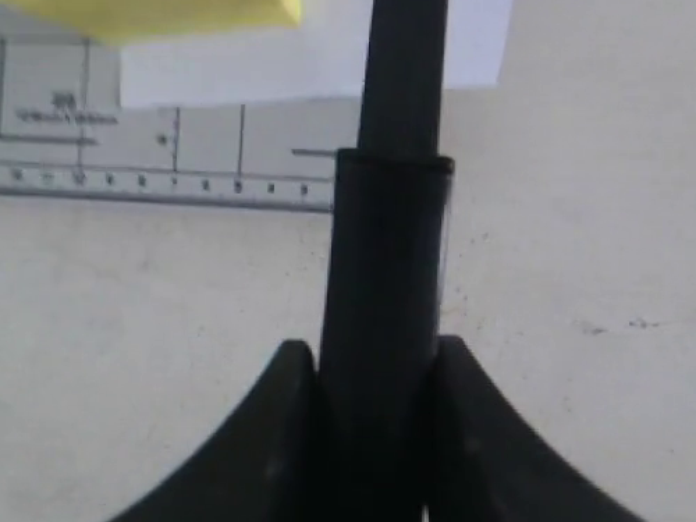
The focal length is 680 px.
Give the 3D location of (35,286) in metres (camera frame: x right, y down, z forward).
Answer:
(-0.117, 0.009, 0.266)

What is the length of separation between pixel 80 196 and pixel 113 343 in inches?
2.54

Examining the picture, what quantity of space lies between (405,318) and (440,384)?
0.012m

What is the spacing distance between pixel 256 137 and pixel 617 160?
0.120 m

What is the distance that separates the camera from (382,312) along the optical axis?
0.095m

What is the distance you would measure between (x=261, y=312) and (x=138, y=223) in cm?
5.7

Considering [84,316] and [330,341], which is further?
[84,316]

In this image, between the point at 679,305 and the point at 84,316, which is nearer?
the point at 679,305

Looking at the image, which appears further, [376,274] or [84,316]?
[84,316]

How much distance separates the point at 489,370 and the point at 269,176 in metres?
0.101

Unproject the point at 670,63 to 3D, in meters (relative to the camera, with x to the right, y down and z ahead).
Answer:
(0.107, -0.066, 0.222)

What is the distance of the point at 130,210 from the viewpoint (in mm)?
257

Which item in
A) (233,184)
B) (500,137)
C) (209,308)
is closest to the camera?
(233,184)

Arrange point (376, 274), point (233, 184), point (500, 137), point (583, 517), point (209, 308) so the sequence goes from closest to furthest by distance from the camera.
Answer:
1. point (583, 517)
2. point (376, 274)
3. point (233, 184)
4. point (500, 137)
5. point (209, 308)

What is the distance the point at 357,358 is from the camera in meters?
0.096

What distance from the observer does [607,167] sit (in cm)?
22.8

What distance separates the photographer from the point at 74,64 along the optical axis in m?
0.218

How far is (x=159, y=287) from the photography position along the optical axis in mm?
258

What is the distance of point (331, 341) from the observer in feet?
0.320

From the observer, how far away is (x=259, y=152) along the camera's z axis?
0.209m

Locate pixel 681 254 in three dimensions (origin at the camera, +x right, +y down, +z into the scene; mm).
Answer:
(110, -2, 225)

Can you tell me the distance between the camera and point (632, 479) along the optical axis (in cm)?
23.3

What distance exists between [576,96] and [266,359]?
0.468ft
